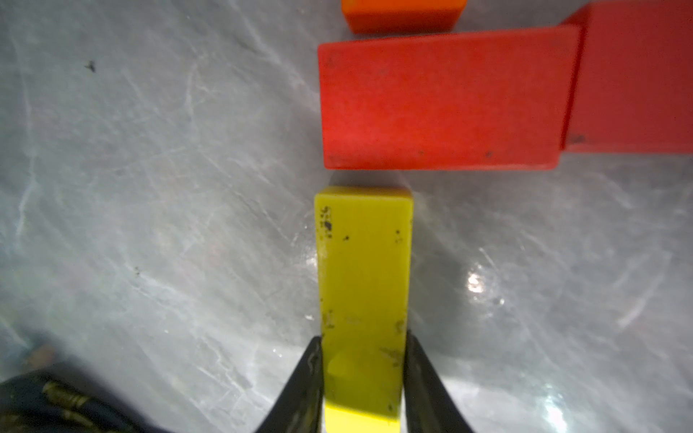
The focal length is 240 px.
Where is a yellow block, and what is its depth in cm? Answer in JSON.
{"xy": [362, 217], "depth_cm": 6.8}
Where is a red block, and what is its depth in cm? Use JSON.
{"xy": [441, 101], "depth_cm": 6.0}
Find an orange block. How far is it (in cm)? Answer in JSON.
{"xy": [371, 15], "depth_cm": 6.0}
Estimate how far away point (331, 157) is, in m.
0.067
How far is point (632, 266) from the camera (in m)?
0.076
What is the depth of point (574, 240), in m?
0.077
